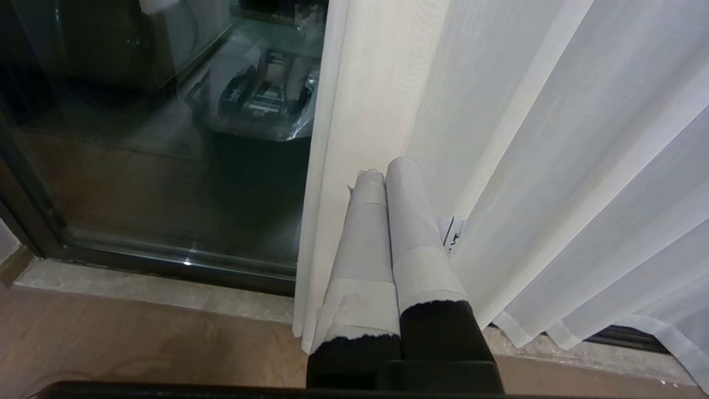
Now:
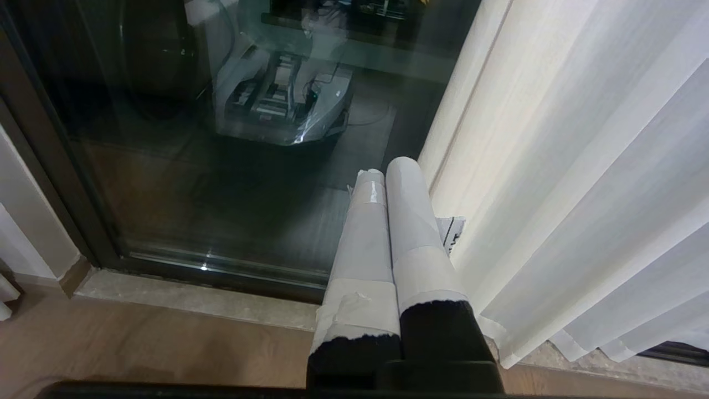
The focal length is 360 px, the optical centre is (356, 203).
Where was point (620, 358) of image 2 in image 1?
[568, 346]
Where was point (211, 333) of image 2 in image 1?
[154, 322]
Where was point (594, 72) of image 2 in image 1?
[473, 45]
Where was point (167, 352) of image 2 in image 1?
[106, 340]
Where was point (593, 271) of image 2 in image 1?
[520, 253]
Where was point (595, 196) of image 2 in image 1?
[513, 177]
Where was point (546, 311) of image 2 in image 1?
[483, 296]
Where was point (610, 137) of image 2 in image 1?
[502, 113]
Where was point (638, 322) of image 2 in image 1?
[574, 306]
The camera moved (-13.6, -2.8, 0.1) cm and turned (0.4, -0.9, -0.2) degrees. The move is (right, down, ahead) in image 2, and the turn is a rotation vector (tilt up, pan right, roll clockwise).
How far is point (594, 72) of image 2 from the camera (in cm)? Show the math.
Match in image 1: (473, 45)
Lens distortion: small
Corrected for the turn = (473, 45) rotated by (-0.4, 0.9, 0.2) degrees = (479, 48)
Disparity in x = 479 − 594 = -115 px
Pixels from centre = 479 − 356 = 123 px
Depth = (focal length × move right − pixels from centre × move ahead) / disparity = (360 × (-13.6) − 123 × 0.1) / (-115) = (-4896 − 12.3) / (-115) = -4908.3 / (-115) = 42.7 cm
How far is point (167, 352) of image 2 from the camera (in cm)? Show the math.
Match in image 1: (106, 340)
Lens distortion: small
Corrected for the turn = (106, 340) rotated by (-0.4, 0.9, 0.2) degrees = (113, 341)
Disparity in x = 113 − 167 = -54 px
Pixels from centre = 113 − 356 = -243 px
Depth = (focal length × move right − pixels from centre × move ahead) / disparity = (360 × (-13.6) − (-243) × 0.1) / (-54) = (-4896 − (-24.3)) / (-54) = -4871.7 / (-54) = 90.2 cm
